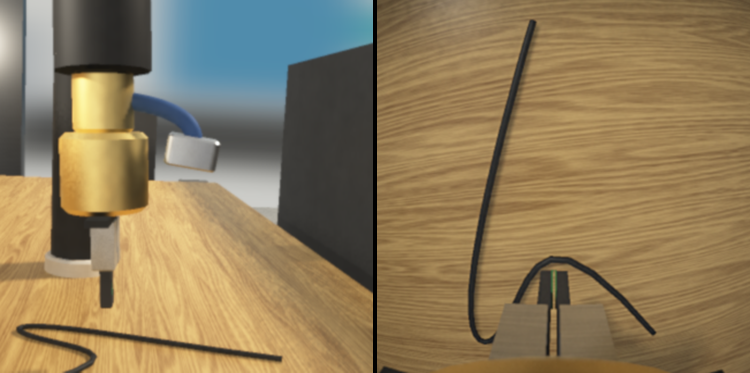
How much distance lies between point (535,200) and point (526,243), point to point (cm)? That's roughly 2.9 cm.
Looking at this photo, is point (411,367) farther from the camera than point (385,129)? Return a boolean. True
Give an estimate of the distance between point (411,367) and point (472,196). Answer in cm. Looks like 19.6 cm.
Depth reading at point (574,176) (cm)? Roughly 16.2 cm.
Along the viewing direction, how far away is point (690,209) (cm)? Roughly 16.8 cm from the viewpoint.
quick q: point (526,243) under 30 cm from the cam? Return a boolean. True
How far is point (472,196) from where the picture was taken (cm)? Estimated at 16.1 cm.
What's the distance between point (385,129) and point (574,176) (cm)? Straight line: 13.9 cm.
